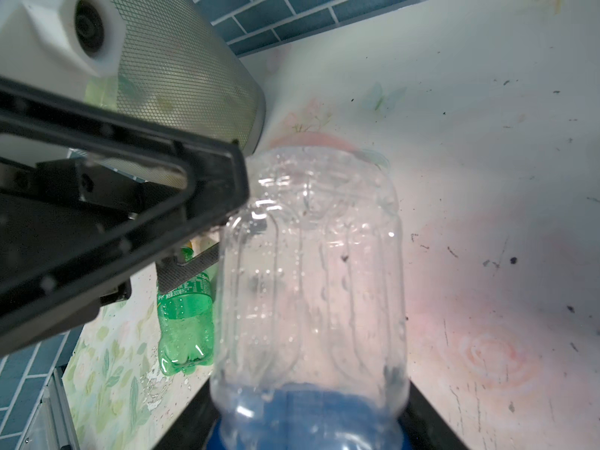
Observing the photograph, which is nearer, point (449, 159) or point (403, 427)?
point (403, 427)

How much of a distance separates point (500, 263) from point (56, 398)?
0.813 metres

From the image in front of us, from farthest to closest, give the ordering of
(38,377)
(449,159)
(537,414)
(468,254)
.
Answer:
(38,377) > (449,159) > (468,254) > (537,414)

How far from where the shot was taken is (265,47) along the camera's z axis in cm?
49.2

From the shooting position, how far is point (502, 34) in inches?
8.95

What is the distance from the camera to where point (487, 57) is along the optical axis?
228 mm

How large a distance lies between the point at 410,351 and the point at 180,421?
174mm

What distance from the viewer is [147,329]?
408mm

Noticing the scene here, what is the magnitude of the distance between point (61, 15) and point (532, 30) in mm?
316

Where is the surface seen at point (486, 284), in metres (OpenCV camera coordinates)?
(0.132, 0.040, 0.176)

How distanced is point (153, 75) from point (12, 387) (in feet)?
2.297

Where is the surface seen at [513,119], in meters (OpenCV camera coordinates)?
(0.168, -0.077, 0.201)

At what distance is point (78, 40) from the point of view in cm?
11.8

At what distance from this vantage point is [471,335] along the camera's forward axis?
0.564ft

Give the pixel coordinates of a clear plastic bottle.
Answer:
(311, 293)

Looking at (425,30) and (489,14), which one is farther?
(425,30)

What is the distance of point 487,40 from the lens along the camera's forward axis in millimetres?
233

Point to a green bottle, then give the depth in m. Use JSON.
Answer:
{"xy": [186, 311], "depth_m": 0.290}

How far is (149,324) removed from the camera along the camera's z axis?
40.7 centimetres
